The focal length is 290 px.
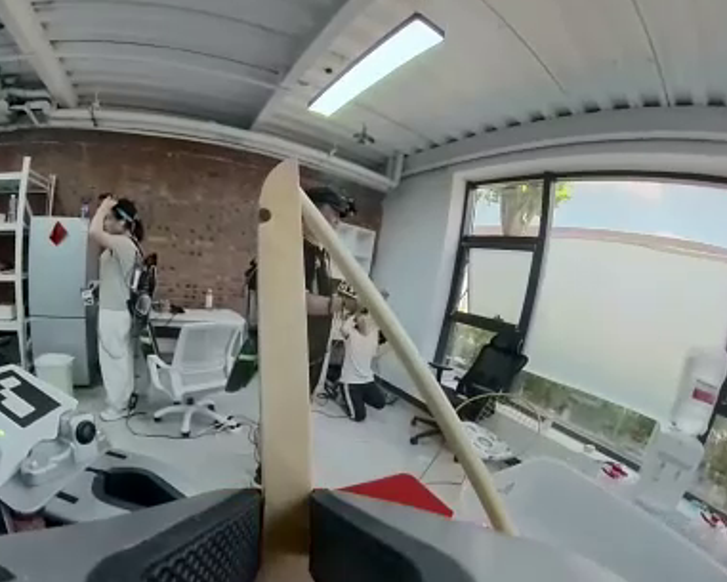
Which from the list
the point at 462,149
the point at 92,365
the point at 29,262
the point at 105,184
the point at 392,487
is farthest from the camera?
the point at 462,149

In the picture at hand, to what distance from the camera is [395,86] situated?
2.378 metres

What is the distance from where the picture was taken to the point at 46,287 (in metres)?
1.521

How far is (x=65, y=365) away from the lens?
4.671ft

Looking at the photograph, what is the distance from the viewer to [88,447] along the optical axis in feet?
0.396

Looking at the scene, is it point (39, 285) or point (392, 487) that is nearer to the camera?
point (392, 487)

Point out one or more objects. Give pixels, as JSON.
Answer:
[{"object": "hanger", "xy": [281, 342]}]

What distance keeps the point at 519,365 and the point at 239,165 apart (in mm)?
3513

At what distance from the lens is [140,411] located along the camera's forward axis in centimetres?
172.9

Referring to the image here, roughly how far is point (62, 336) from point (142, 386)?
87.3cm

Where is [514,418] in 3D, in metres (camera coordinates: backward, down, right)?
(-2.391, 1.063, 1.392)

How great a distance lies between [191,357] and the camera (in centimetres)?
165.0

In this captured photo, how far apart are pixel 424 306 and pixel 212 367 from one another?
2.433 m

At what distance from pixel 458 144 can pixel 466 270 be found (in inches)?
54.50

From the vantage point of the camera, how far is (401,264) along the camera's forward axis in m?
3.800

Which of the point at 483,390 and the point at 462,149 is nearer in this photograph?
the point at 483,390

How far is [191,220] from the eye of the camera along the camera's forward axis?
279.2 cm

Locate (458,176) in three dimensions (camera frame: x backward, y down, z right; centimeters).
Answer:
(-334.9, -130.3, 110.6)
